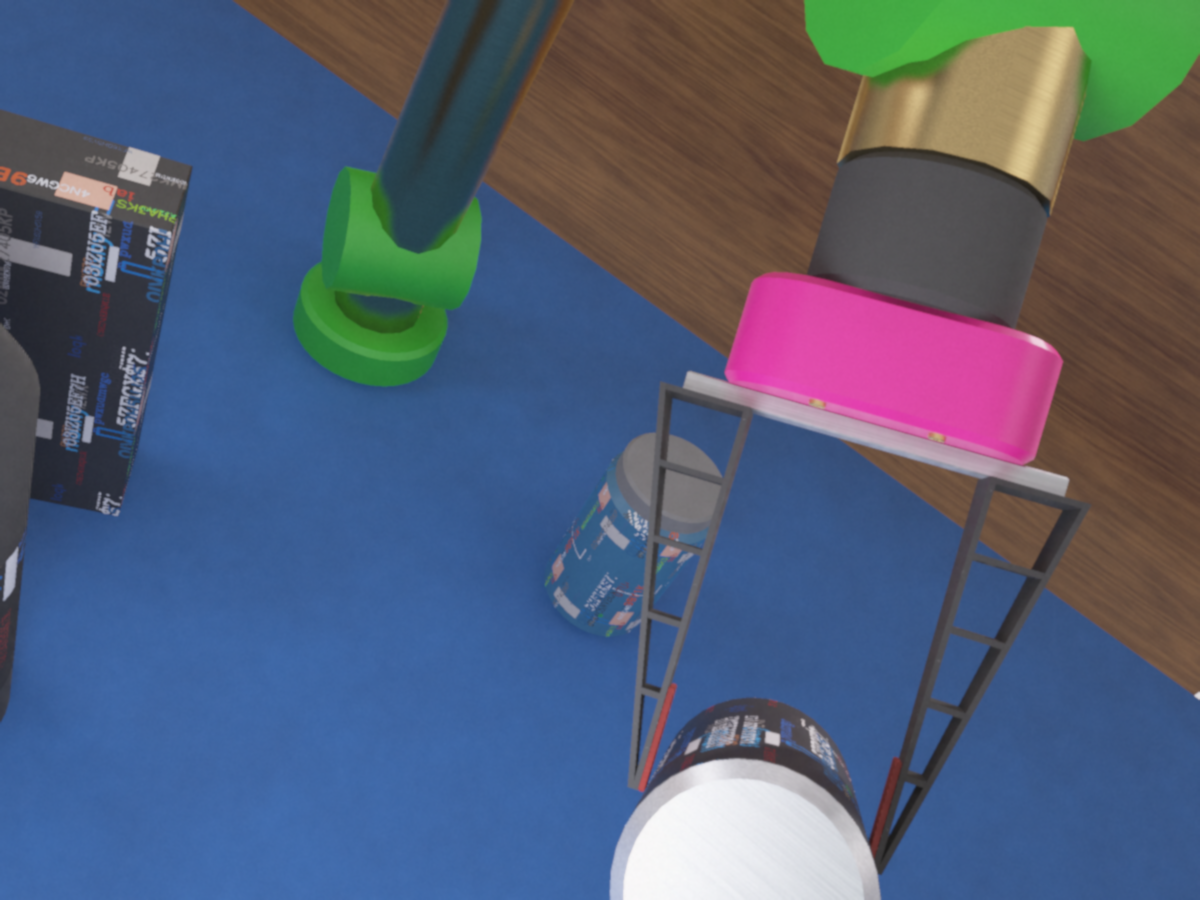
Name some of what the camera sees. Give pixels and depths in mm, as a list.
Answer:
- jar (617,537): 710 mm

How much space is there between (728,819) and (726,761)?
0.045 ft

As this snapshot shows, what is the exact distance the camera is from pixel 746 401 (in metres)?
0.346

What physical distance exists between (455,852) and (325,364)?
14.09 inches

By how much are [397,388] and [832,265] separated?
563 mm

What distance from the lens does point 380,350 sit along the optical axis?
2.690 feet

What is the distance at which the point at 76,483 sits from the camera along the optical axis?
2.195 feet

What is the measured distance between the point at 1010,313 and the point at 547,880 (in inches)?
17.87

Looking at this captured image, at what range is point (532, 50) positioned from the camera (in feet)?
2.109

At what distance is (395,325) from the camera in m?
0.831

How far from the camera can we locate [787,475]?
3.169ft

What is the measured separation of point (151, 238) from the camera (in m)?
0.544

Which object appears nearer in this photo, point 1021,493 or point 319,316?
point 1021,493

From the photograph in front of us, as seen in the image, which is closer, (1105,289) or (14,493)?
(14,493)

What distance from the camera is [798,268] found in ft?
3.596

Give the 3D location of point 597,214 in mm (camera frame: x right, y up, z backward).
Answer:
(-3, 236, -1168)

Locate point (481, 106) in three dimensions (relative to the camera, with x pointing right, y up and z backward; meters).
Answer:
(-0.068, 0.197, -0.670)

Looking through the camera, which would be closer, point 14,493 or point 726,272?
point 14,493
